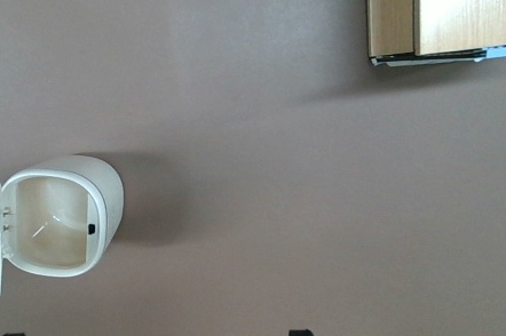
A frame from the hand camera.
<question>How big is the gap between the gripper tips and the trash can seen at <106, 200>?</question>
<answer>Around 38.8 centimetres.</answer>
